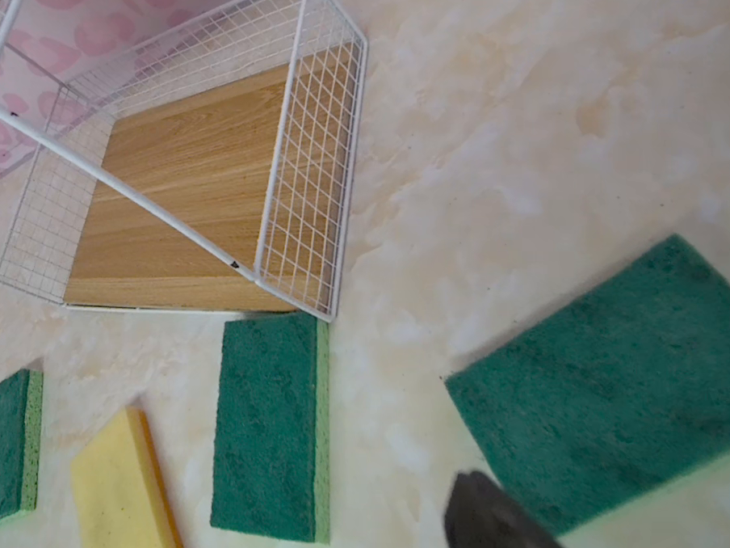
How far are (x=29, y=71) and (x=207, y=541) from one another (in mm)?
517

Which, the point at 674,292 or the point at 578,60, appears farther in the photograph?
the point at 578,60

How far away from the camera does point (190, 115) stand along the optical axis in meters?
0.463

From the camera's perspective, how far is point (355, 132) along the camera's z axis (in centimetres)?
38.2

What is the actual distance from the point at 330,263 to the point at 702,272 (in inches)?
6.88

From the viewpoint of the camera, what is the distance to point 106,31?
52.2 centimetres

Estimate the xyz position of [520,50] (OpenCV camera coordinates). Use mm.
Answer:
(88, -127, 350)

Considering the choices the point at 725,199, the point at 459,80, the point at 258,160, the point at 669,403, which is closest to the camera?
the point at 669,403

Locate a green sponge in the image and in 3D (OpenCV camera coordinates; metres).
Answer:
(646, 381), at (0.103, 0.036, 0.260)

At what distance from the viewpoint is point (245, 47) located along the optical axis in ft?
1.556

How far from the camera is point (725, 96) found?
0.298 metres

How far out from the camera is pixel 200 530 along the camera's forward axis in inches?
13.86

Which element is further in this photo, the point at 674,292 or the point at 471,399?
the point at 471,399

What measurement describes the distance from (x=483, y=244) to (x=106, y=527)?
29.6cm

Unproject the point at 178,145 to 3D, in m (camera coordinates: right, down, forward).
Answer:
(-0.167, -0.108, 0.458)

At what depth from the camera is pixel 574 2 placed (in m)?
0.345

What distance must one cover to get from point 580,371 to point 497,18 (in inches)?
8.24

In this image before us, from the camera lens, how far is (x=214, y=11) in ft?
1.579
